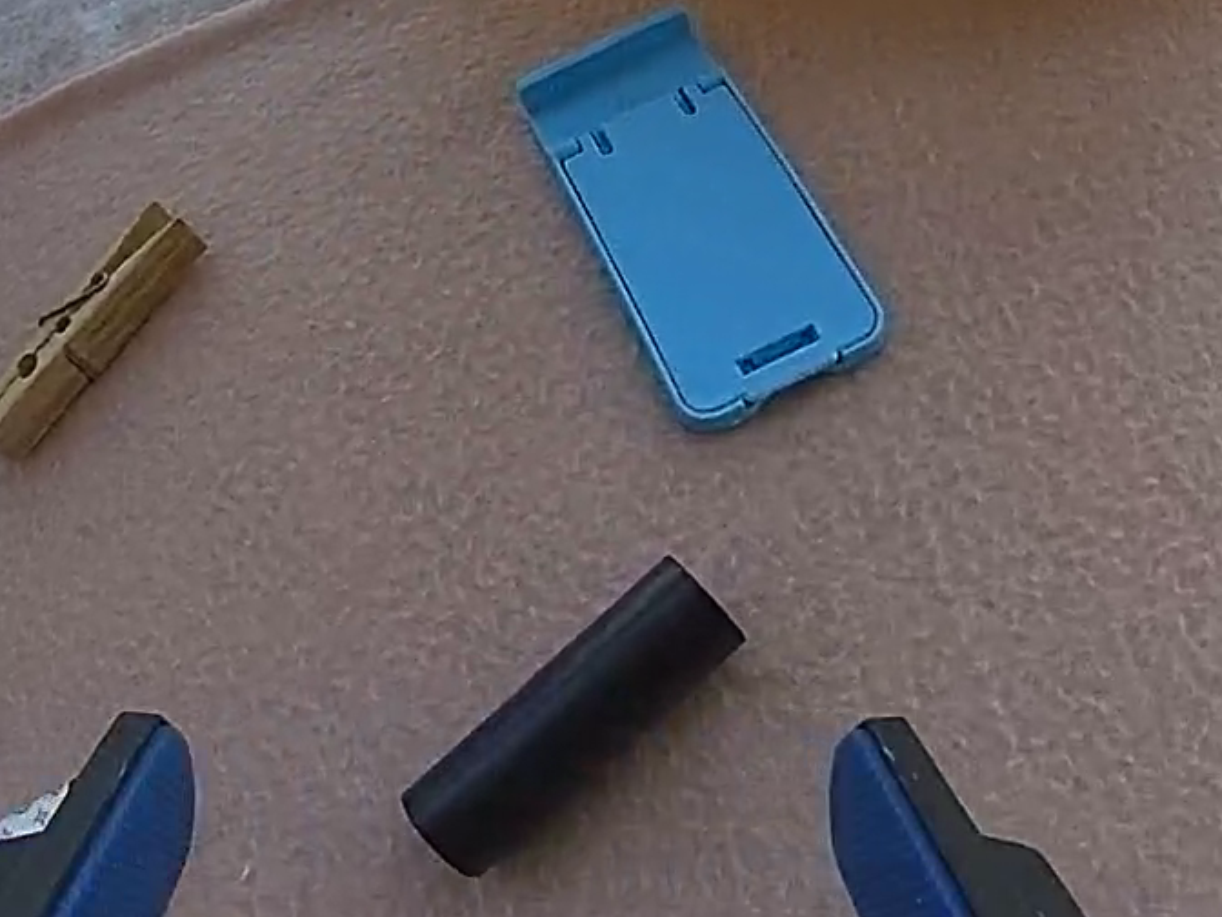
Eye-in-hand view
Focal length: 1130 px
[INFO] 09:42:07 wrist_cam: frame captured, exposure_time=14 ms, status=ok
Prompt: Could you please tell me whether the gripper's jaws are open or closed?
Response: The gripper's jaws are open.

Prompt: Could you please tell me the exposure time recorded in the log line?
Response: 14 ms

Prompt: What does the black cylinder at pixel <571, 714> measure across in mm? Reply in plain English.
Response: I'd estimate 16mm.

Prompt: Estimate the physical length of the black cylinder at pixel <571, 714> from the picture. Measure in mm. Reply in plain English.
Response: My estimate is 52mm.

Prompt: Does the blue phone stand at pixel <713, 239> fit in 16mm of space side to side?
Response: No.

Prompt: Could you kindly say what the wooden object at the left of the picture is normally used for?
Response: It is normally used for pegging laundry to a clothesline.

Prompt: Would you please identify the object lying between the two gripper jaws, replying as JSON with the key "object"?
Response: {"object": "black cylinder"}

